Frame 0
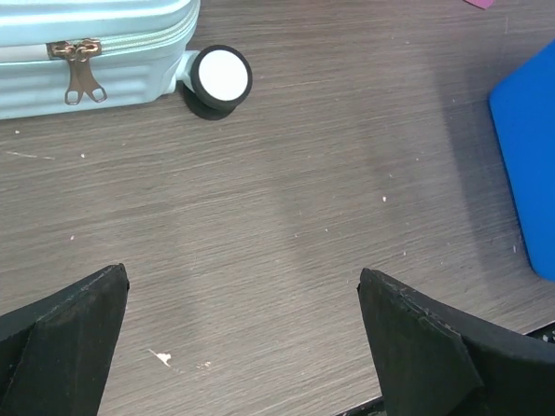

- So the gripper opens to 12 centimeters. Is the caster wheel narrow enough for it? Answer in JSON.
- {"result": true}
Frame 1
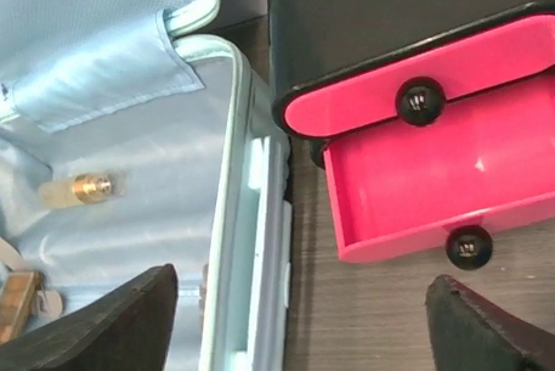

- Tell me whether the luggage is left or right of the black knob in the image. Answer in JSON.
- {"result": "left"}
